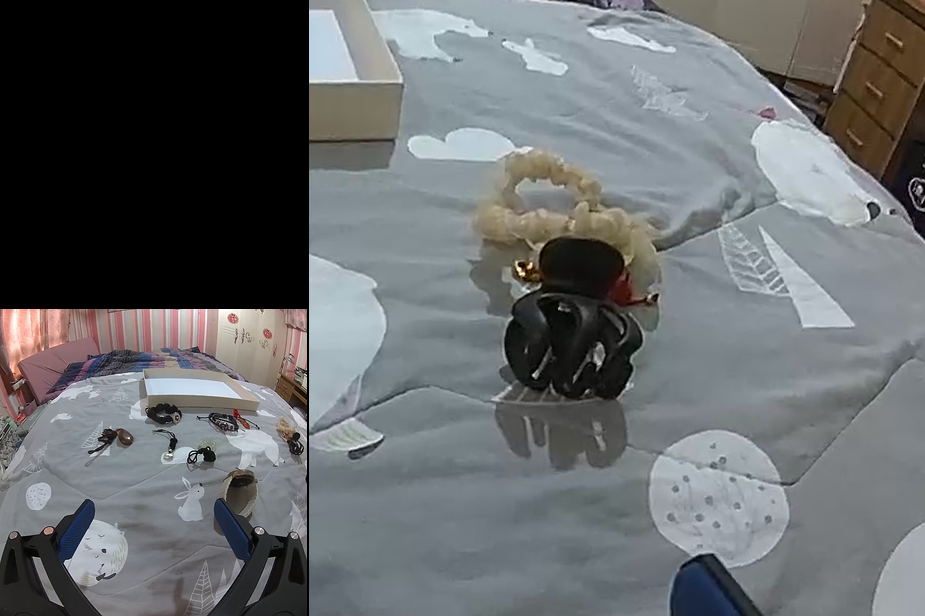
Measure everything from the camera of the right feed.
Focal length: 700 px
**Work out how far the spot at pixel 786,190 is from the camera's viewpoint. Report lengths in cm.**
Around 43.5 centimetres.

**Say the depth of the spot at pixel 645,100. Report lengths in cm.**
Around 46.7 centimetres.

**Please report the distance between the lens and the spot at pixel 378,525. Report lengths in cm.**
18.6 centimetres from the camera.

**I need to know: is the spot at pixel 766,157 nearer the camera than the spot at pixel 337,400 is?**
no

